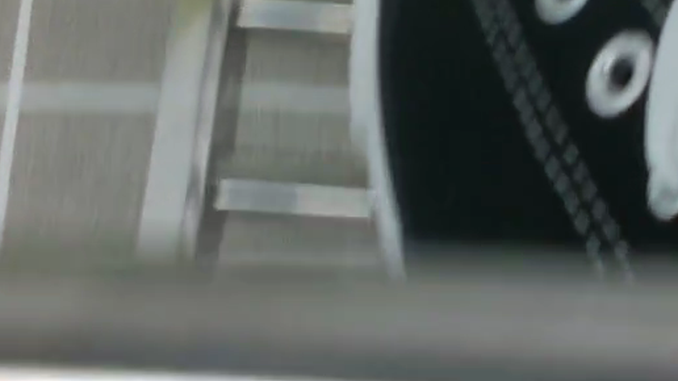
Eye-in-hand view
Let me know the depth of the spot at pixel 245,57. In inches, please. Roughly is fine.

About 11 in.

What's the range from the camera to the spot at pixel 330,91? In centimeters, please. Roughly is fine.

It's about 28 cm away.

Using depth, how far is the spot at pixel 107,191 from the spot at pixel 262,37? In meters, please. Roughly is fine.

That's roughly 0.05 m.

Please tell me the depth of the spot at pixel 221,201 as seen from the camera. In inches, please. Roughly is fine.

I'd estimate 11 in.

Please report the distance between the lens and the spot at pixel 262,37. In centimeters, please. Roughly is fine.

Somewhere near 29 cm.

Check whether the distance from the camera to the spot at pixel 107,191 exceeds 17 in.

no

